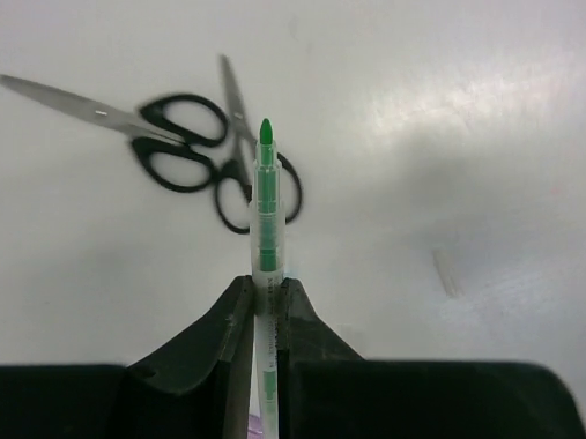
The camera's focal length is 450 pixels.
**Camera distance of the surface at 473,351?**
About 32.6 centimetres

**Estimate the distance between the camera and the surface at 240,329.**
About 10.0 centimetres

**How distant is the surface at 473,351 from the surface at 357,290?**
About 9.7 centimetres

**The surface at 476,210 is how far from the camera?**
About 31.0 centimetres

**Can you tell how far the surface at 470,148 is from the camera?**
About 30.3 centimetres

